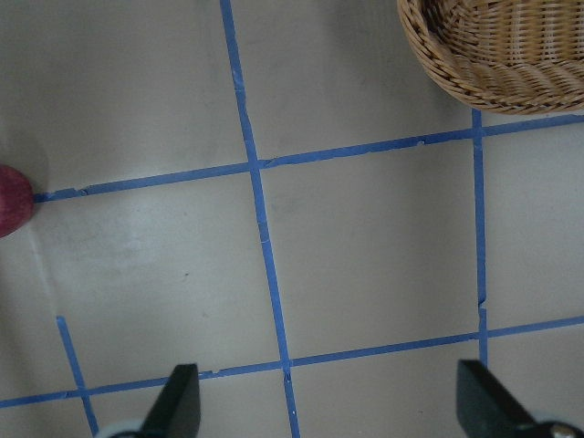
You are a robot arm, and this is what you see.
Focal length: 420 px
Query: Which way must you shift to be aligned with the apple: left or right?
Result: Left!
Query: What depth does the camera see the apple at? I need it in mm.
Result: Roughly 412 mm from the viewpoint.
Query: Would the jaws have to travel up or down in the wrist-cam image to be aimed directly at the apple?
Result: Move up in the image.
